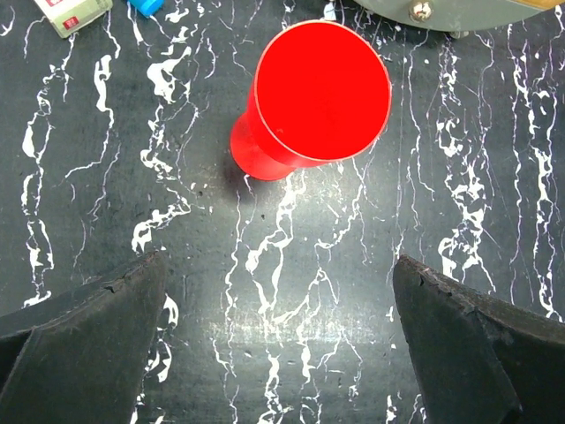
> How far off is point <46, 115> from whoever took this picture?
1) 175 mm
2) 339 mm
2
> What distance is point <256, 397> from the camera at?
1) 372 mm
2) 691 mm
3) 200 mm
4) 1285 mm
1
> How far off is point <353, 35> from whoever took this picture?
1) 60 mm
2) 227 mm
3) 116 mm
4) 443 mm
2
